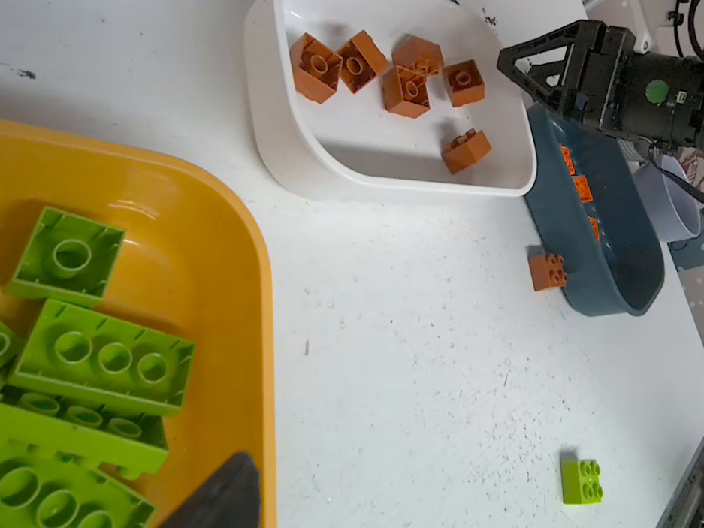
Is the spot at (200, 284) out past 400 mm from the camera?
[A] Yes [B] No
[B] No
Is the spot at (310, 226) out past 200 mm from the camera?
[A] No [B] Yes
[B] Yes
Is the spot at (244, 279) out past 330 mm from the camera?
[A] Yes [B] No
[B] No
